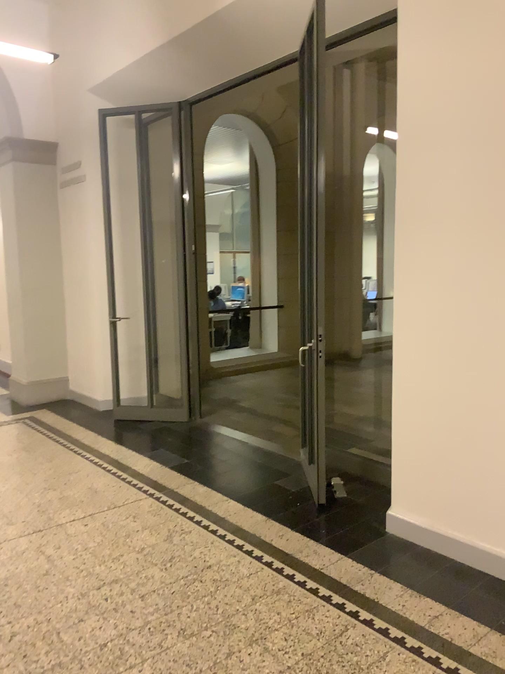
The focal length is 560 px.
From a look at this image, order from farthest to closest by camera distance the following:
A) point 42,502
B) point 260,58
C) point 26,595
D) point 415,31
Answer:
1. point 260,58
2. point 42,502
3. point 415,31
4. point 26,595

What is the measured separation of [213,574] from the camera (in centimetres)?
280

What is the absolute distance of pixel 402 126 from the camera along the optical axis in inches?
119

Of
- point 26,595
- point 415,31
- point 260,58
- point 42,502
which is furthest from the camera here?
point 260,58

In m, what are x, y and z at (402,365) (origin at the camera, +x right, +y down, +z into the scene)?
(0.85, 0.20, 3.13)

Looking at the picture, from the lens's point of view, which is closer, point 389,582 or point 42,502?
point 389,582

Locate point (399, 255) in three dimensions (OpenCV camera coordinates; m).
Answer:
(0.82, -0.41, 3.08)

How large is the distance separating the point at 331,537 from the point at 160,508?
1122mm

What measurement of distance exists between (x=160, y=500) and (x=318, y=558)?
4.03ft

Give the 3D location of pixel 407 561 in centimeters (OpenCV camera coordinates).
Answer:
(80, 119, 288)

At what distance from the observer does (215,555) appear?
2.98 metres

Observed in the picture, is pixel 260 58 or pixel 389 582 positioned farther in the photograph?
pixel 260 58

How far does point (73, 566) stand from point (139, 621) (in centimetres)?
63

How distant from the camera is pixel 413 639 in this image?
2271mm

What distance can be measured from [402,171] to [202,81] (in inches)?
98.3

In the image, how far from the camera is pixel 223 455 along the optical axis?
14.9ft

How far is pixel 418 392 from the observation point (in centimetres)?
307

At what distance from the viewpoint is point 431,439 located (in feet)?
9.91

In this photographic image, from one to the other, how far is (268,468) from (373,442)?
86cm

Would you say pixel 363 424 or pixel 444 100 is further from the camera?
pixel 363 424

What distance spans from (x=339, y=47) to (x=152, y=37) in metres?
1.66

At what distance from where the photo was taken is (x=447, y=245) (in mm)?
2844

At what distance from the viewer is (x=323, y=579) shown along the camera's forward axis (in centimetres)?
274
